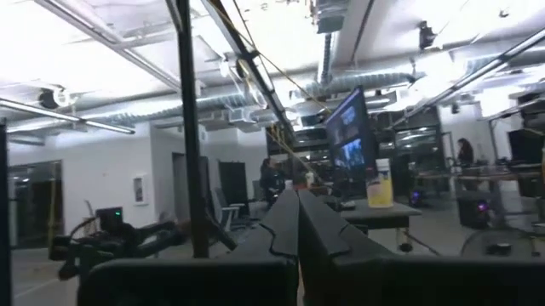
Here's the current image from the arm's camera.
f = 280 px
Of the two, point (197,194) and point (355,139), the farther is point (355,139).
Of point (248,189) and point (310,62), the one sitting further away is point (248,189).
The straight-line distance between point (248,189) and point (310,62) is 2.5 m.
